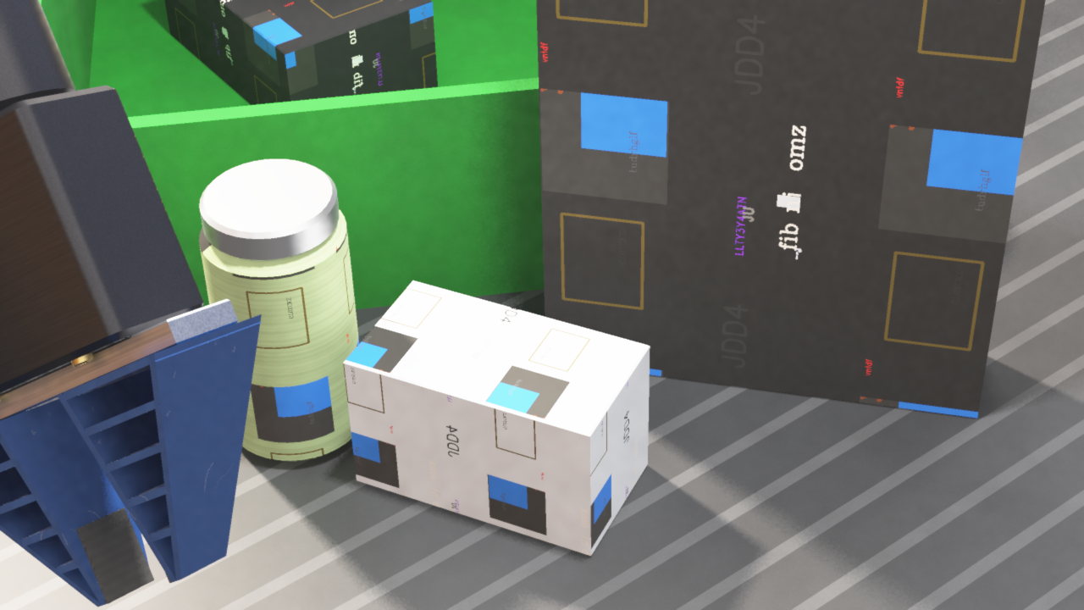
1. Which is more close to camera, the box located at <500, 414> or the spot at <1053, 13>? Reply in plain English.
Of the box located at <500, 414> and the spot at <1053, 13>, the lower depth value goes to the box located at <500, 414>.
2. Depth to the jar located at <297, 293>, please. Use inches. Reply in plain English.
By my estimate, the jar located at <297, 293> is 31.3 in from the camera.
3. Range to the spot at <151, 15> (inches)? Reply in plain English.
The spot at <151, 15> sits 46.7 in from the camera.
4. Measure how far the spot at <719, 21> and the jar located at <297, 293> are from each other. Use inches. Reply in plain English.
A string stretched from the spot at <719, 21> to the jar located at <297, 293> would measure 8.3 in.
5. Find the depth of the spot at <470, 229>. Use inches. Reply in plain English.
The photo places the spot at <470, 229> at a depth of 36.6 in.
